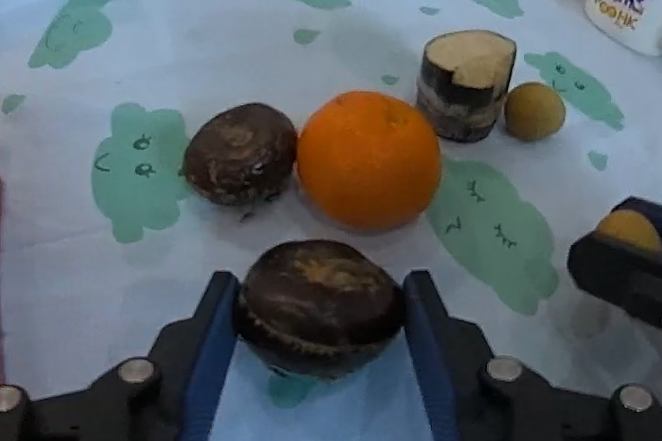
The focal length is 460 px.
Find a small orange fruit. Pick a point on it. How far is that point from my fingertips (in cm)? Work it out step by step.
Where the fingertips would meet: pixel (320, 287), depth: about 13.1 cm
Small orange fruit: pixel (368, 151), depth: about 13.2 cm
Forward = object depth - fingertip depth = 13.2 - 13.1 = 0.1 cm
Right of the fingertips: about 1.4 cm
Down from the fingertips: about -4.0 cm
Distance = sqrt(forward^2 + right^2 + down^2) = sqrt(0.1^2 + 1.4^2 + (-4.0)^2) = 4.2 cm
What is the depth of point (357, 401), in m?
0.114
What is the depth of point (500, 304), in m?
0.136
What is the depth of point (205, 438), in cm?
7.7
